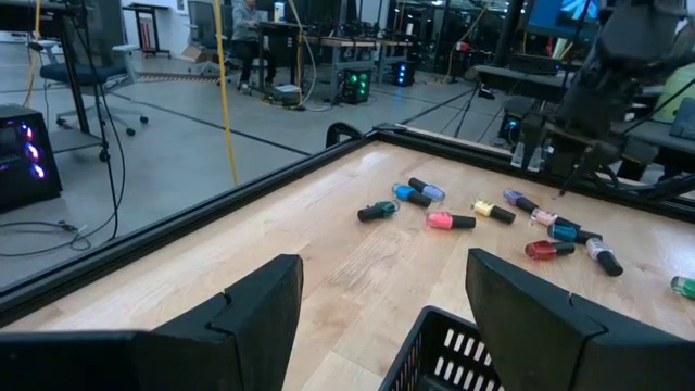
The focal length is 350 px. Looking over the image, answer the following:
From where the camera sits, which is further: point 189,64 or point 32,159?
point 189,64

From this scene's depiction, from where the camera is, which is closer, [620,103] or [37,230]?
[620,103]

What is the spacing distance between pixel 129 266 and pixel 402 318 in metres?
0.25

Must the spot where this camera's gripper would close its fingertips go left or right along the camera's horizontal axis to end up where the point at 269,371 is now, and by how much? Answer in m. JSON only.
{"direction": "left", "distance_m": 0.028}

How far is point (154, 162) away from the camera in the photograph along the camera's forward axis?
261.1 centimetres

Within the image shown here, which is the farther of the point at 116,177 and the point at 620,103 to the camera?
the point at 116,177

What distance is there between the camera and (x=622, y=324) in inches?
2.43

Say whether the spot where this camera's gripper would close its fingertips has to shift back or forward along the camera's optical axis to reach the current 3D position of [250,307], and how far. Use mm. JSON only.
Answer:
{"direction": "back", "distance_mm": 42}

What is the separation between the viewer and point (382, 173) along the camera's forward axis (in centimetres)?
60.5

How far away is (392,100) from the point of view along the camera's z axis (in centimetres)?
539.6

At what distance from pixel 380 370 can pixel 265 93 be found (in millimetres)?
4840

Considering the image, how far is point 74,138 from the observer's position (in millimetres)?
2547

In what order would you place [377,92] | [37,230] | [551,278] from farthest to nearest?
[377,92] > [37,230] > [551,278]

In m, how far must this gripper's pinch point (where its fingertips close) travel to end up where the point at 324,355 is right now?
0.18

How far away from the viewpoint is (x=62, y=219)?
1832 millimetres

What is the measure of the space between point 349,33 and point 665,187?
4.72 m

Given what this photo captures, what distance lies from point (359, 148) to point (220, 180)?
77.56 inches

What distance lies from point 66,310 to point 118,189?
227.9 centimetres

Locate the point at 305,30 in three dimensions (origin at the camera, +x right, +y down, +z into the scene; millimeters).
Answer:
(-569, -2154, 4485)

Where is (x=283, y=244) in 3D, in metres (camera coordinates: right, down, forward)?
(-0.072, 0.050, 0.382)

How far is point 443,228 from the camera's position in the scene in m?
0.45

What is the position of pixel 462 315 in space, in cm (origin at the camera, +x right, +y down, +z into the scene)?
(10.1, 10.5, 31.5)

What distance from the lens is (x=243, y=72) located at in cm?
498.0

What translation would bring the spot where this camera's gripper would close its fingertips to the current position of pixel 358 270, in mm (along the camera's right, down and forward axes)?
(-1, 54, 248)

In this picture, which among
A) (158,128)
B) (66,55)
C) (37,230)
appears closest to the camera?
(37,230)

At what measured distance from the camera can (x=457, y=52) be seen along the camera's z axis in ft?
16.91

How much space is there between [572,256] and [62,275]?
1.725 ft
